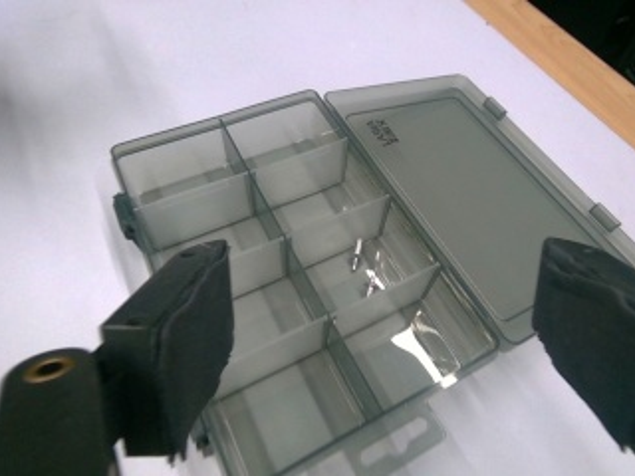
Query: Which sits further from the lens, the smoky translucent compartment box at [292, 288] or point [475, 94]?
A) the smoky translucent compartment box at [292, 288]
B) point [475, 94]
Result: B
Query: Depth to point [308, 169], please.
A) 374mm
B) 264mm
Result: B
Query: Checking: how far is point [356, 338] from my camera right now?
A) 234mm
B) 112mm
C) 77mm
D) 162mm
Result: A
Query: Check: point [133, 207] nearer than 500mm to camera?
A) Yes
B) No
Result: A
